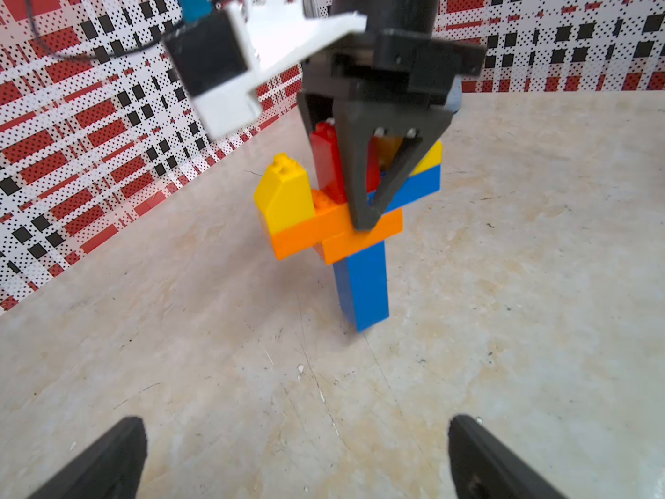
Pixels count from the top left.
1. Can you tell how far the yellow prong @ column 283, row 194 is from the camera in metres? Roughly is fine.
0.19
2. What's the distance from my viewpoint to pixel column 391, row 196 in metres? Roughly is fine.
0.21
3. Could you estimate how far the red prong @ column 329, row 163 is from the camera in metres? Roughly is fine.
0.20
4. How far off is the lego fork @ column 344, row 239 from whoever took this picture in metres? Roughly is fine.
0.22
5. Find the distance between the beige table @ column 519, row 267 and the camera. In metres, please. Roughly is fine.
0.33
6. distance camera pixel column 376, row 166
In metres, please. Roughly is fine.
0.21
7. Calculate the distance from the yellow prong @ column 283, row 194 to pixel column 98, row 307. In metres, please. Roughly is fine.
0.37
